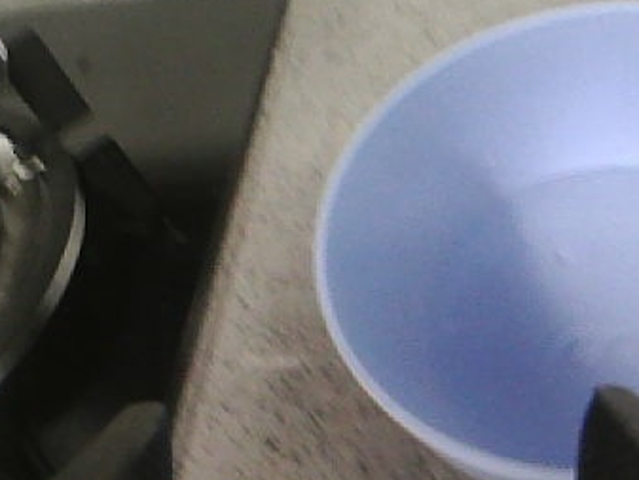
- Is the separation between the surface at (622, 209) and the camera under 40 cm?
1. No
2. Yes
- 2. Yes
- The surface at (552, 344) or the surface at (234, 232), which one's closer?
1. the surface at (552, 344)
2. the surface at (234, 232)
- 1. the surface at (552, 344)
- Now find how far the surface at (234, 232) is from the surface at (622, 209).
1. 28.2 cm
2. 15.3 cm
- 2. 15.3 cm
- What's the length of the vector from the surface at (61, 143) to the surface at (239, 158)?
1. 8.5 cm
2. 1.8 cm
3. 3.9 cm
- 1. 8.5 cm
- The surface at (239, 158) is how far from the camera?
1. 21.1 cm
2. 39.0 cm
3. 6.2 cm
4. 11.4 cm
- 2. 39.0 cm
- please estimate depth for the surface at (55, 145)
1. 41.3 cm
2. 26.3 cm
- 1. 41.3 cm
- For the log: distance between the surface at (552, 344) and the surface at (55, 145)?
1. 46.6 cm
2. 12.1 cm
3. 23.8 cm
4. 91.3 cm
- 3. 23.8 cm
